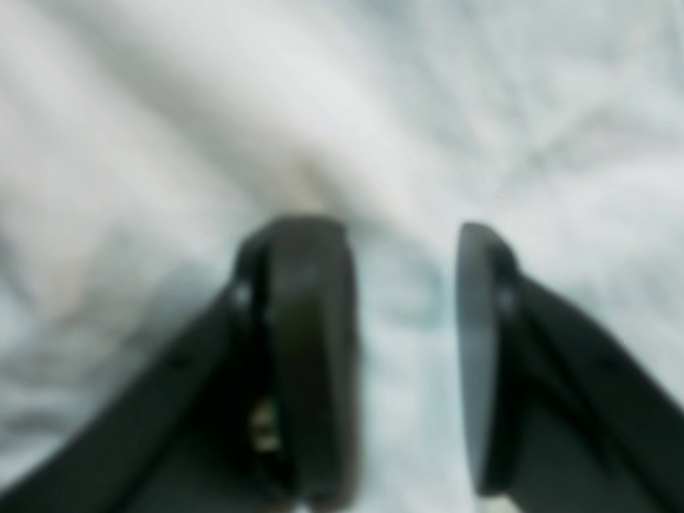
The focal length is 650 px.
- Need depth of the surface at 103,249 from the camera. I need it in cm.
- Around 10.7cm
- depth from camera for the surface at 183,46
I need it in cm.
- Around 11.2cm
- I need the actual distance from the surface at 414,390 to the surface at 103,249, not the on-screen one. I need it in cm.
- Around 5.5cm
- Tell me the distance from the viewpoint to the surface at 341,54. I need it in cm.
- Around 11.2cm
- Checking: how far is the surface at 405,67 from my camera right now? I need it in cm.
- Around 11.2cm
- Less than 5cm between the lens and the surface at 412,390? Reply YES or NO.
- NO
